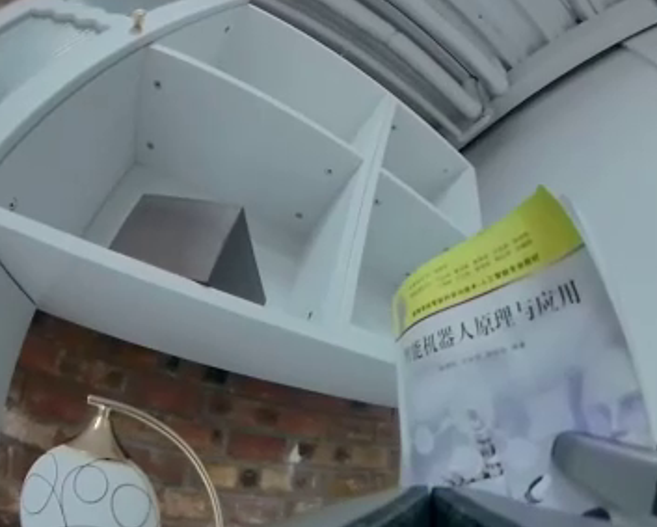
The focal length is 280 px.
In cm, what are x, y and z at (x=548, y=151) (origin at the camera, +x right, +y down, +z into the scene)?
(82.4, -51.8, 92.5)

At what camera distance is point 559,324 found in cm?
12.6

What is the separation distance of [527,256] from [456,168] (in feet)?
2.243

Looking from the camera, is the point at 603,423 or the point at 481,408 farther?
the point at 481,408

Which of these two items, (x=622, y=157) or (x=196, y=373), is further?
(x=622, y=157)

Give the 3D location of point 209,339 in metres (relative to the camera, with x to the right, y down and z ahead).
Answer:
(-0.147, 0.085, 0.342)

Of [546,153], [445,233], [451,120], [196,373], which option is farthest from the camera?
[451,120]

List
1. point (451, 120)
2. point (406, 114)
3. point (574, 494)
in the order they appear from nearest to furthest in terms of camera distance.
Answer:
point (574, 494)
point (406, 114)
point (451, 120)

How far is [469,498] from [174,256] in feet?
0.983

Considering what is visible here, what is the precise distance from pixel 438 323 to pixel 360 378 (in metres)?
0.231

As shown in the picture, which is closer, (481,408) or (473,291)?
(481,408)

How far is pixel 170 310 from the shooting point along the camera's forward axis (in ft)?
0.943

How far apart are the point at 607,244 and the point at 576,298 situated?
0.725 m

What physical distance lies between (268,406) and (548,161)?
4.072ft

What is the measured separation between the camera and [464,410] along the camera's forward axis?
14.8 centimetres

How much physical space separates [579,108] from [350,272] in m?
1.307

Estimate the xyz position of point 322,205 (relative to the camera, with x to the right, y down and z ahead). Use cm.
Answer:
(-1.2, -11.1, 57.1)

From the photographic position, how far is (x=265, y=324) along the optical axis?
27.8 cm

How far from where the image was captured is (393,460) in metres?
0.521

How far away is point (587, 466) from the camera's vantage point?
72mm

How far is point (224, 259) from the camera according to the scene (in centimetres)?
29.3

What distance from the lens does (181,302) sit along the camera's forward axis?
26.8 cm

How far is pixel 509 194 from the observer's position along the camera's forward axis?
1.011 metres
